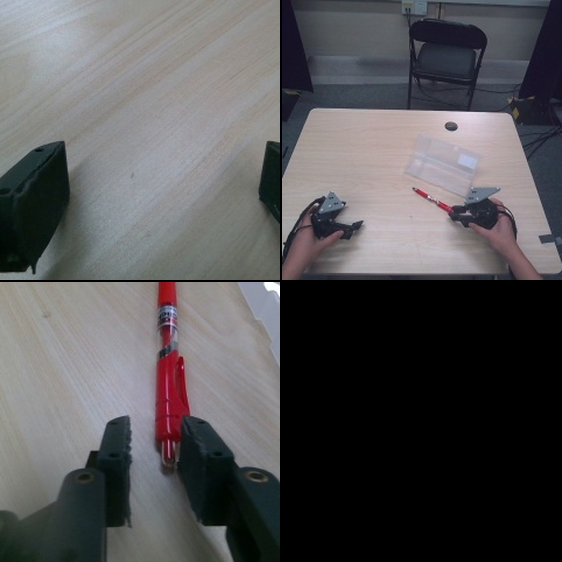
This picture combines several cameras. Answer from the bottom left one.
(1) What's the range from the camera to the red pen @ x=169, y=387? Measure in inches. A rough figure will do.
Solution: 4
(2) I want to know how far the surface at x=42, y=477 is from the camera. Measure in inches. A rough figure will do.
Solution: 4
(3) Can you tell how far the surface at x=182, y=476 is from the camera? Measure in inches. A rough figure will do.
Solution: 4
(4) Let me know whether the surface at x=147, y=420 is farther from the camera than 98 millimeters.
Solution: Yes.
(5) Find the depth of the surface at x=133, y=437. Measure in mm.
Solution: 120
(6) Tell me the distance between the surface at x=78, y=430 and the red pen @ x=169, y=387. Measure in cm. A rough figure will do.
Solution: 5
